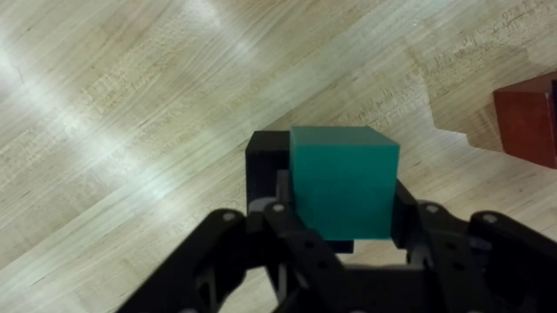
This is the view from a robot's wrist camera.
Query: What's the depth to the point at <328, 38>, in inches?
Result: 9.1 inches
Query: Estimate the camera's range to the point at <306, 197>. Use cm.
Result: 14.3 centimetres
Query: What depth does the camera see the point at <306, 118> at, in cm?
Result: 24.7 centimetres
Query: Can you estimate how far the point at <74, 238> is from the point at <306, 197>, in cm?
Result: 24.3 centimetres
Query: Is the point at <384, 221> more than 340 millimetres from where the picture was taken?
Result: Nope
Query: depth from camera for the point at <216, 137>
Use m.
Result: 0.254 metres
